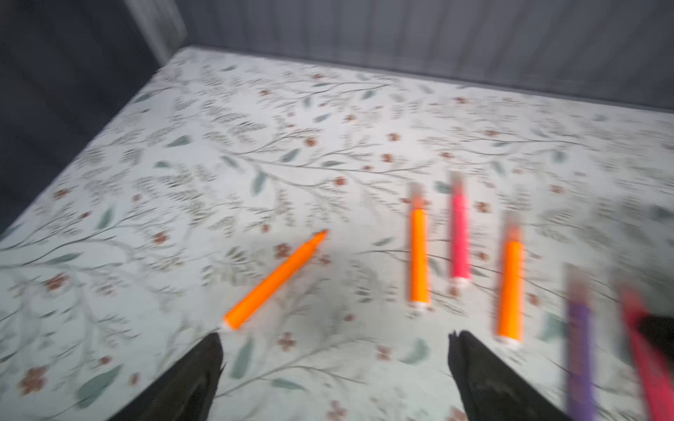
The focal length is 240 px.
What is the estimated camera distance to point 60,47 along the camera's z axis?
0.31m

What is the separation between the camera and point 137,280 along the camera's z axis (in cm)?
22.4

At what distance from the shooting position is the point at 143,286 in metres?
0.22

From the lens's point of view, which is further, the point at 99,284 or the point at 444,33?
the point at 444,33

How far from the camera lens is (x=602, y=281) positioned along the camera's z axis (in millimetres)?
241

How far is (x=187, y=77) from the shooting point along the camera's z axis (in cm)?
39.2

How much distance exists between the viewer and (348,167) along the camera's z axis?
0.999ft

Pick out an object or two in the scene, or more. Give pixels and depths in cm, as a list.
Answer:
- floral table [218, 146]: 31.5 cm
- uncapped orange pen [275, 279]: 21.7 cm

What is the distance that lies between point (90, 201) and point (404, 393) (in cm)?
36.9

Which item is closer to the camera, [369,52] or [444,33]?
[444,33]

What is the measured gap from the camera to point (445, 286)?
232 mm

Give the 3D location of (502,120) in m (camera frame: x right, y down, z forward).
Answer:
(0.254, -0.130, 0.364)

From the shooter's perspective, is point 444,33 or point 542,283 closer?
point 542,283

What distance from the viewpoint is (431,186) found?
11.56 inches

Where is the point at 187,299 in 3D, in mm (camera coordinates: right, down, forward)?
(-137, 77, 217)

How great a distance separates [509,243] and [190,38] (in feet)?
2.07

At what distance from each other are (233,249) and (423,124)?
302mm

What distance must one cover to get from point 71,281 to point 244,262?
0.517 feet
